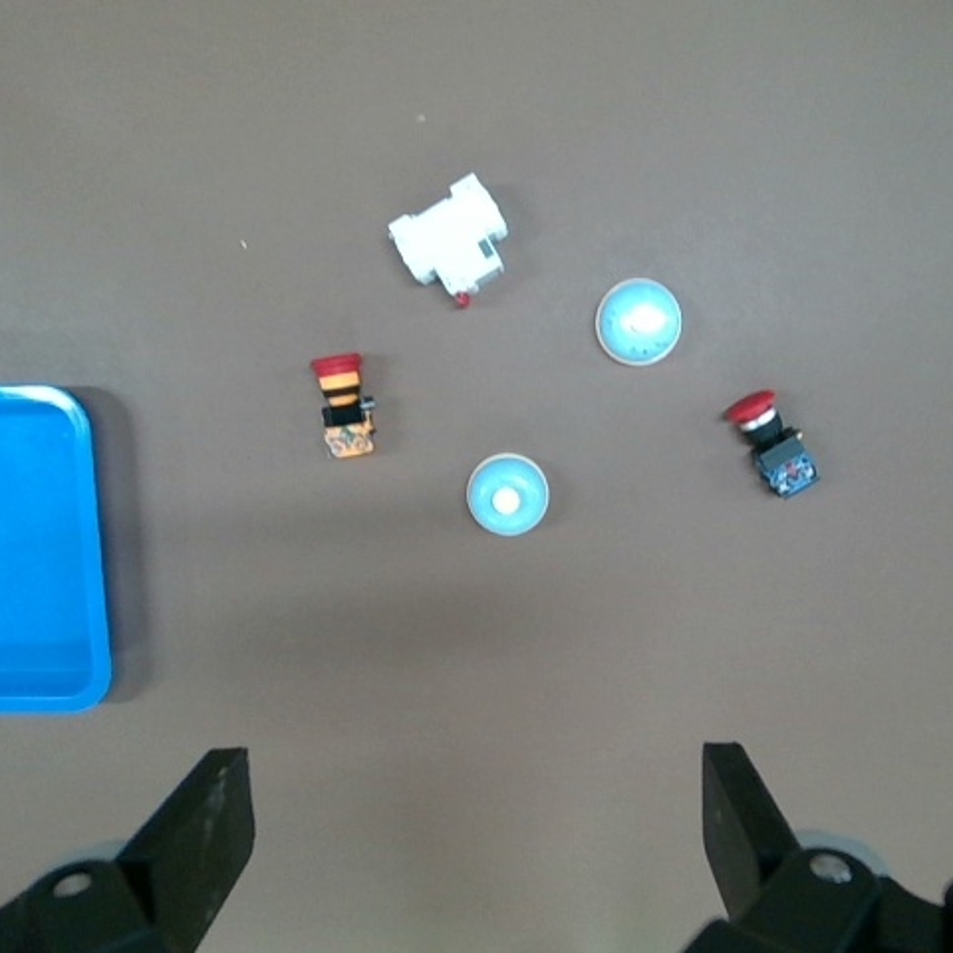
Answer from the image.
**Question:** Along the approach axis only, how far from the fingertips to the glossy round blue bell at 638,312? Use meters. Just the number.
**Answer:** 0.405

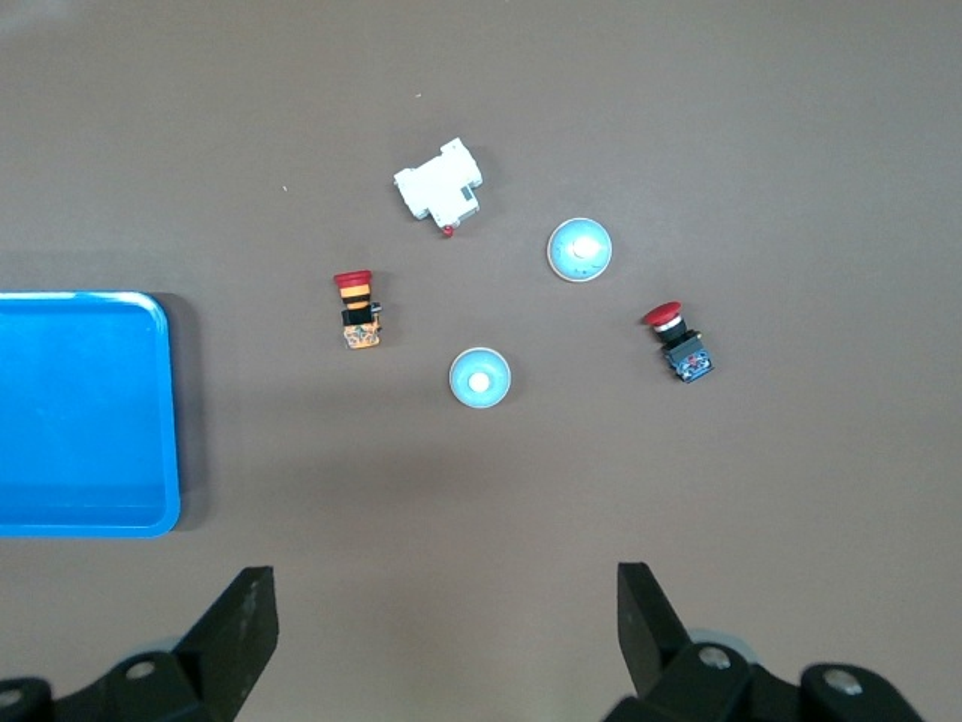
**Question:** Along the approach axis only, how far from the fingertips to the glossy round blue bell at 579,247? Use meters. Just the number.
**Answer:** 0.412

